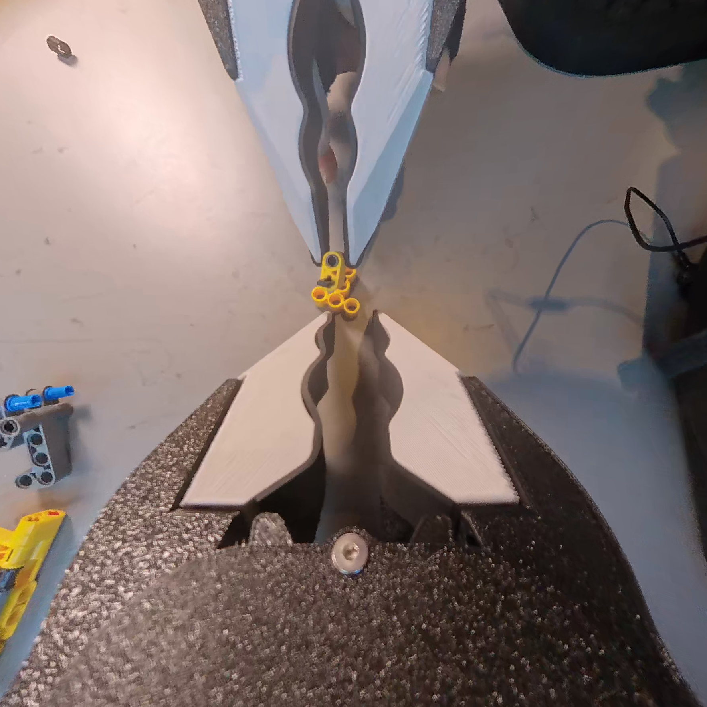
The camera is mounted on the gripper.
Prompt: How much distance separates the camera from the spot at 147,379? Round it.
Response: Around 15 cm

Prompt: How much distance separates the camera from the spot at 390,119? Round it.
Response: Around 10 cm

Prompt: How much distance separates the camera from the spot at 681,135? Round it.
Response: Around 18 cm

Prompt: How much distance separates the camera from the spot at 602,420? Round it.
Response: Around 15 cm

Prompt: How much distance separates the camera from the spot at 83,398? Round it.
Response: Around 15 cm

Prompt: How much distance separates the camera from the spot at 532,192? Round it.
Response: Around 17 cm

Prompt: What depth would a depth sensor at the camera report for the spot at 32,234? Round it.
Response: Around 16 cm

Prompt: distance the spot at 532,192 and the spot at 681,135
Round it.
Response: Around 10 cm

